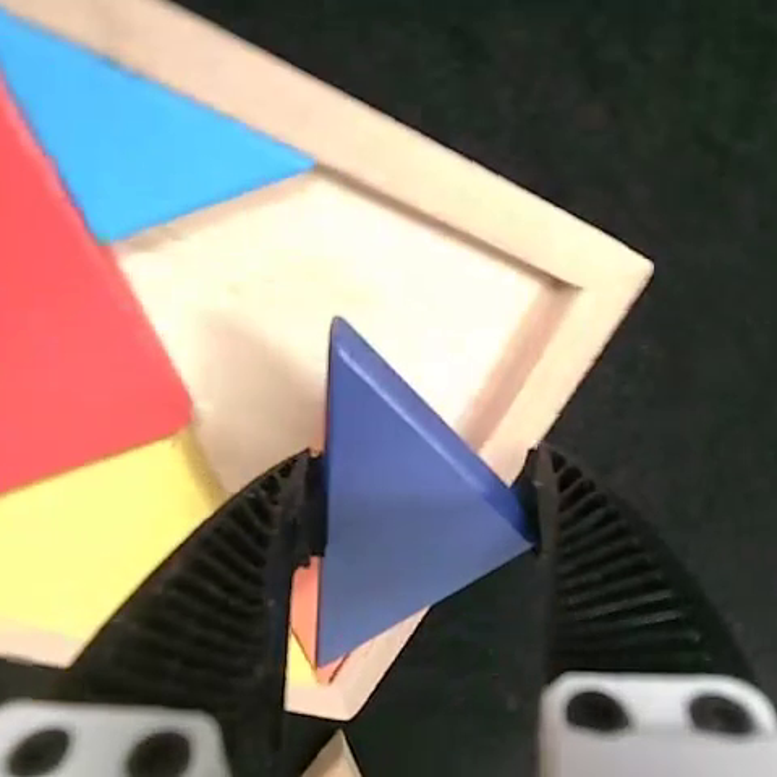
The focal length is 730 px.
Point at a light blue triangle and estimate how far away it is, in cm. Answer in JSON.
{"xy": [131, 138], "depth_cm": 10.8}
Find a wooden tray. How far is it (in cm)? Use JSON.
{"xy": [454, 193], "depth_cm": 12.5}
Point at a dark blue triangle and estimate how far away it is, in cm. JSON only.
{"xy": [397, 502], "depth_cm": 12.0}
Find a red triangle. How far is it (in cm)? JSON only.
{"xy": [18, 290], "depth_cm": 11.5}
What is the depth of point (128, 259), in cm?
12.1
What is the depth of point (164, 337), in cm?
12.9
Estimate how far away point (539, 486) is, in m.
0.116
